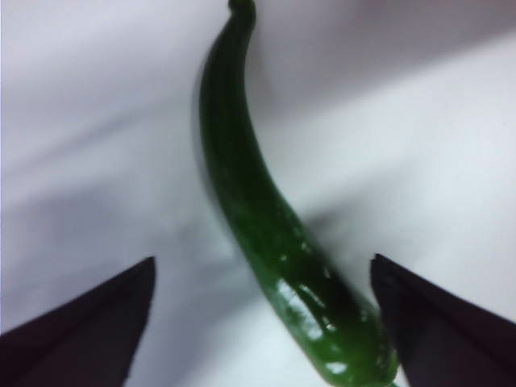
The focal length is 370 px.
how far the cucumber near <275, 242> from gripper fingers It measures 1.2 cm.
